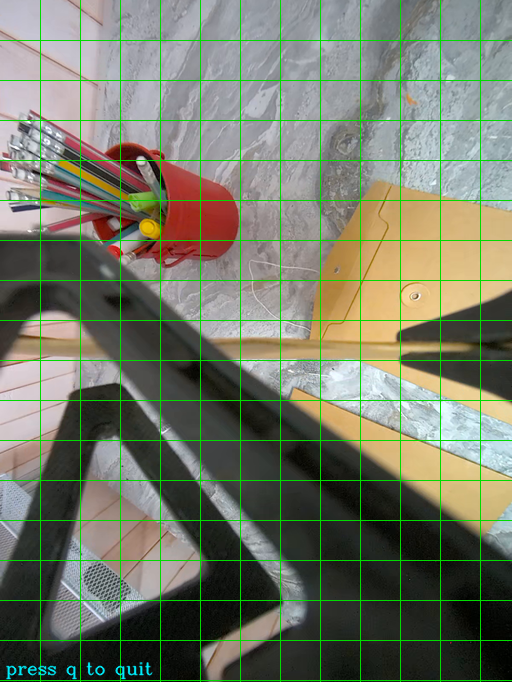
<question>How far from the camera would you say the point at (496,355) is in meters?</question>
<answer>approximately 0.061 m</answer>
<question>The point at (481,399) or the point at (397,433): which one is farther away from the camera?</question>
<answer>the point at (397,433)</answer>
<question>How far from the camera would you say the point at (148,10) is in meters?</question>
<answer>approximately 0.335 m</answer>
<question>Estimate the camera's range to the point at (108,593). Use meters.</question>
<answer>approximately 0.402 m</answer>
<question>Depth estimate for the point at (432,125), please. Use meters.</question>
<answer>approximately 0.256 m</answer>
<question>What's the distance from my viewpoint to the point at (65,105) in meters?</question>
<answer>approximately 0.393 m</answer>
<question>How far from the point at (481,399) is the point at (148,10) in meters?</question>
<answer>approximately 0.546 m</answer>
